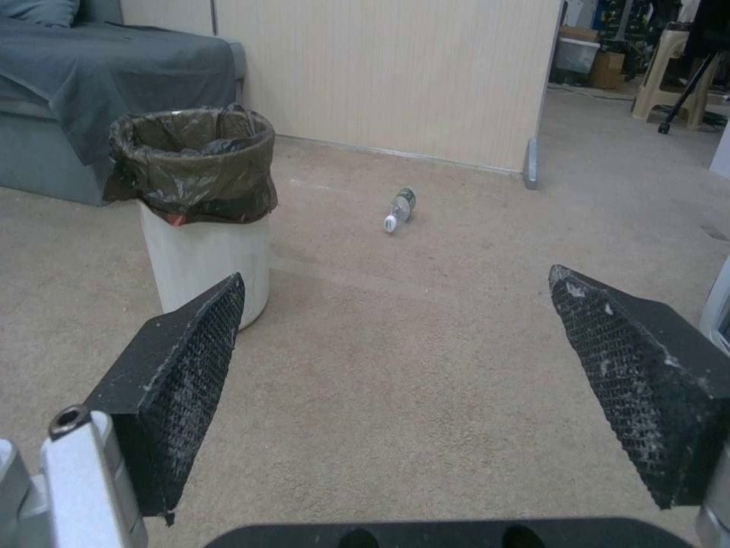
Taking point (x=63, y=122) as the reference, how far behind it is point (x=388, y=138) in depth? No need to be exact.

62 centimeters

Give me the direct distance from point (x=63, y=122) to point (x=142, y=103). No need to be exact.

19 centimeters

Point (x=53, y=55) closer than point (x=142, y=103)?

yes

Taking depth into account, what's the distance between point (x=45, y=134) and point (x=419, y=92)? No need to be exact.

109 centimeters

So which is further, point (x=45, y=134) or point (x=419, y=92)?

point (x=419, y=92)

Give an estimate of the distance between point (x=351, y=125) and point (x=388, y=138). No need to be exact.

15 centimeters

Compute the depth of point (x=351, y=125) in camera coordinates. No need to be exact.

145 centimeters

